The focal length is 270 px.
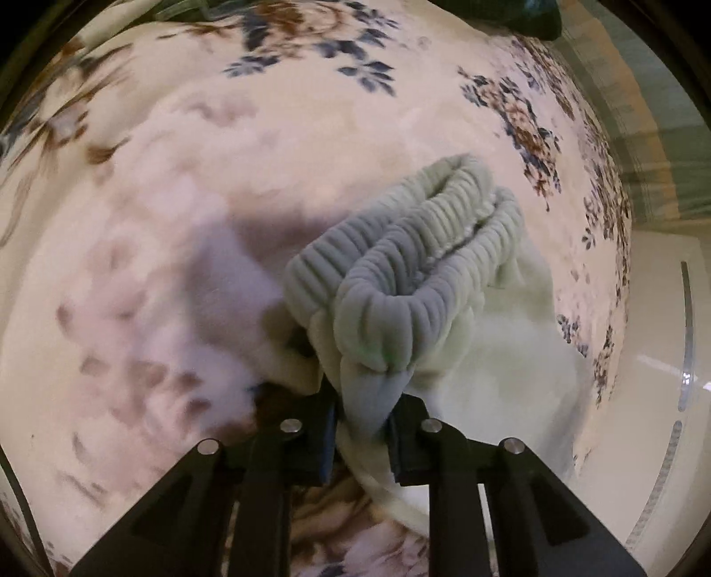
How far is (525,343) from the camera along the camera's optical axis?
0.194 metres

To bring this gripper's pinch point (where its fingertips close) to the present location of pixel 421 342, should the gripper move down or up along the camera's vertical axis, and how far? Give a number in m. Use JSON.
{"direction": "up", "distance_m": 0.021}

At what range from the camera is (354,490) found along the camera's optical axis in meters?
0.150

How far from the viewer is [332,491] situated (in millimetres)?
143

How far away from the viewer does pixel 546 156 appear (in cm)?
30.7

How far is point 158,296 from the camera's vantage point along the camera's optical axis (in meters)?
0.107

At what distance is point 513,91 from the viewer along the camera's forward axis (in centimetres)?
28.1

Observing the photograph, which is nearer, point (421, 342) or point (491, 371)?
point (421, 342)

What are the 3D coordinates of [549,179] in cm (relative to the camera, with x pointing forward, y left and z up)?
(30.2, -29.0, 18.1)

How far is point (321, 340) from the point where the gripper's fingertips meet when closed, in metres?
0.041

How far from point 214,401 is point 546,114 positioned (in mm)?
642

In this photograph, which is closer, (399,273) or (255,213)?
(399,273)

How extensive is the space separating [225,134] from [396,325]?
0.137m

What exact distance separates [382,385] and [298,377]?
6.7cm

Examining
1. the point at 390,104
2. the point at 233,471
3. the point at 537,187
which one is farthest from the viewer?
the point at 537,187

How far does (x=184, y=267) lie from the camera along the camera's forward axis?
0.371ft

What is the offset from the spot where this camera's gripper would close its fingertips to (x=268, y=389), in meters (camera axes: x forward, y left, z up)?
(0.002, 0.045, -0.012)

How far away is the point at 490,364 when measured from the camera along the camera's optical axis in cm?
17.2

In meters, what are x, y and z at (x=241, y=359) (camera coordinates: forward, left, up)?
(0.126, 0.057, -0.030)

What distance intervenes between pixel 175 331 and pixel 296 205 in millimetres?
91

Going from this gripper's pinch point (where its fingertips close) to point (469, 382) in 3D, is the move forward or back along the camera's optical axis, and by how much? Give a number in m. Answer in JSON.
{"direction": "forward", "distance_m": 0.032}

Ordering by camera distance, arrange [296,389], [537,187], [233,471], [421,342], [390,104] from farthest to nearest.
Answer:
1. [537,187]
2. [390,104]
3. [296,389]
4. [421,342]
5. [233,471]

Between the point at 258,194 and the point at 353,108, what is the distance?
0.098 metres

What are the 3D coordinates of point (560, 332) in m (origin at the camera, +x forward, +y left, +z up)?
(0.297, -0.282, -0.044)

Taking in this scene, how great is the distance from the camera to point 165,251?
0.108m

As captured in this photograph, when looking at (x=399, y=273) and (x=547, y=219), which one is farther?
(x=547, y=219)

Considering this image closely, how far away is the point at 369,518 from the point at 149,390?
170 mm
